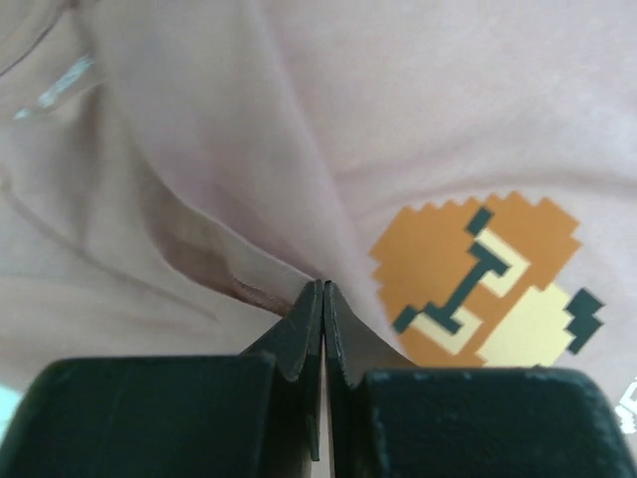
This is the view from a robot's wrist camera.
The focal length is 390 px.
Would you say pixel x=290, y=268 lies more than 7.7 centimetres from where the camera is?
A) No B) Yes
B)
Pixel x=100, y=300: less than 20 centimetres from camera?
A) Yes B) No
A)
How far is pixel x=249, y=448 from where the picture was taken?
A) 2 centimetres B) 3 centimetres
B)
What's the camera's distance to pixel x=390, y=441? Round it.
3 centimetres
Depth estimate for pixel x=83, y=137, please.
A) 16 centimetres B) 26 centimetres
A)
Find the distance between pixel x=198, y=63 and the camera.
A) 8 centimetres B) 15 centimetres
B)
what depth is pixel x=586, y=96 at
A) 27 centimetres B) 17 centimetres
B)
